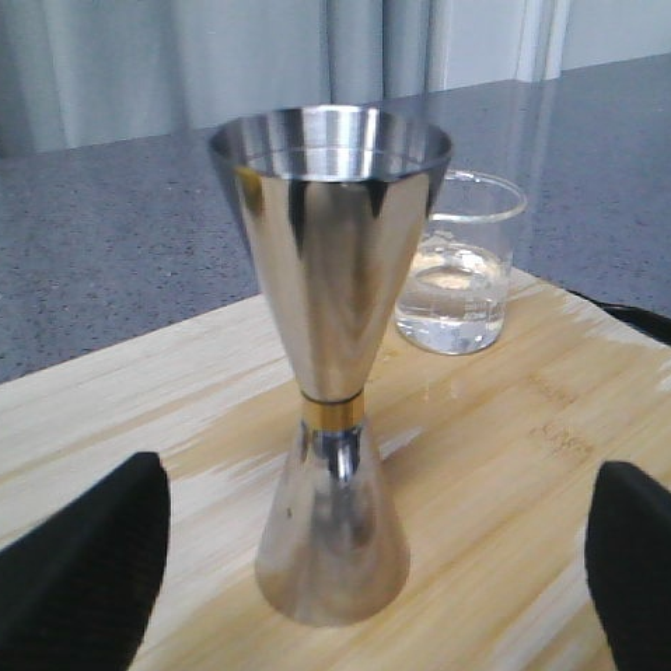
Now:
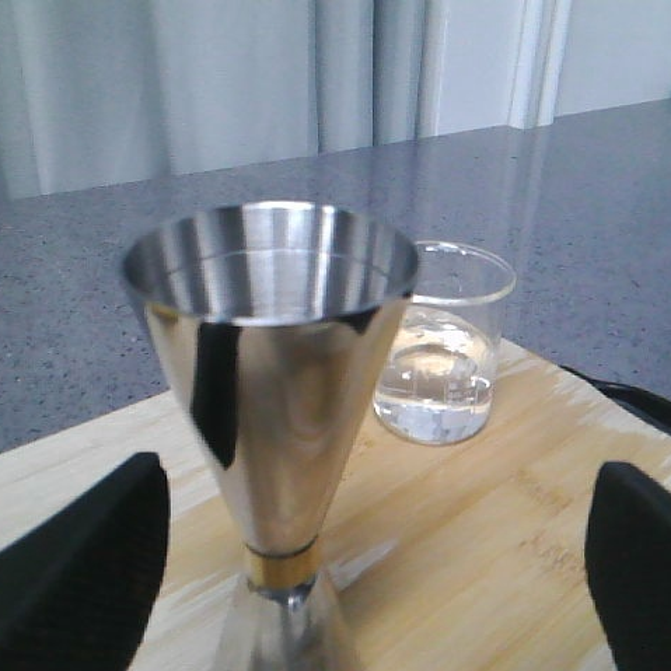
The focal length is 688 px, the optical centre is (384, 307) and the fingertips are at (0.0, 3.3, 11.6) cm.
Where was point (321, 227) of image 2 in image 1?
[366, 127]
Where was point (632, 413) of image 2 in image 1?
[633, 328]
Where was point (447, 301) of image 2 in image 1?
[464, 219]
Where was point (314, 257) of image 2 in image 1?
[359, 153]
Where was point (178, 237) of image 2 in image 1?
[254, 129]
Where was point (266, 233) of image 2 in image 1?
[321, 132]
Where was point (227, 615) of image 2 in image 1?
[276, 485]
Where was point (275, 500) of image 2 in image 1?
[332, 347]
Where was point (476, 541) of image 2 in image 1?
[493, 428]
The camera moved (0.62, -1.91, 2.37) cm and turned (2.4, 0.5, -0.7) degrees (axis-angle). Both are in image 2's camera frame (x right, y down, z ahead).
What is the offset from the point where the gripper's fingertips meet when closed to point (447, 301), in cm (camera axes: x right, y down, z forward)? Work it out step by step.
Match in image 1: (464, 219)
Lens distortion: small
With the camera's turn undone = (464, 219) rotated by (-2.4, -0.5, 0.7) degrees = (458, 249)
Parallax in y = 249 - 301 = -52 px
Pixels from centre = 249 - 307 = -58 px
Depth = (focal length × move down - pixels from centre × move ahead) / parallax = (688 × (-1.91) - (-58) × 2.37) / (-52) = (-1314.08 - (-137.46)) / (-52) = -1176.62 / (-52) = 22.6 cm
Right of the camera = (x - centre x) × depth / focal length = (447 - 384) × 22.6 / 688 = 2.1 cm
Down from the camera = (y - centre y) × depth / focal length = (301 - 307) × 22.6 / 688 = -0.2 cm
From the fingertips = (right, down, depth) - fingertips = (2.1, -0.2, 22.6) - (0.0, 3.3, 11.6) = (2.1, -3.5, 11.0) cm
Is that point where the fingertips would close? no
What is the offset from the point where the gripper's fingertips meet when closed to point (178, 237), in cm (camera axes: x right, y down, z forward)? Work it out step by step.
Match in image 1: (254, 129)
Lens distortion: small
With the camera's turn undone = (254, 129) rotated by (-2.4, -0.5, 0.7) degrees = (251, 158)
Parallax in y = 158 - 237 = -79 px
Pixels from centre = 158 - 307 = -149 px
Depth = (focal length × move down - pixels from centre × move ahead) / parallax = (688 × (-1.91) - (-149) × 2.37) / (-79) = (-1314.08 - (-353.13)) / (-79) = -960.95 / (-79) = 12.2 cm
Right of the camera = (x - centre x) × depth / focal length = (178 - 384) × 12.2 / 688 = -3.7 cm
Down from the camera = (y - centre y) × depth / focal length = (237 - 307) × 12.2 / 688 = -1.2 cm
From the fingertips = (right, down, depth) - fingertips = (-3.7, -1.2, 12.2) - (0.0, 3.3, 11.6) = (-3.7, -4.5, 0.6) cm
Is that point where the fingertips would close? no
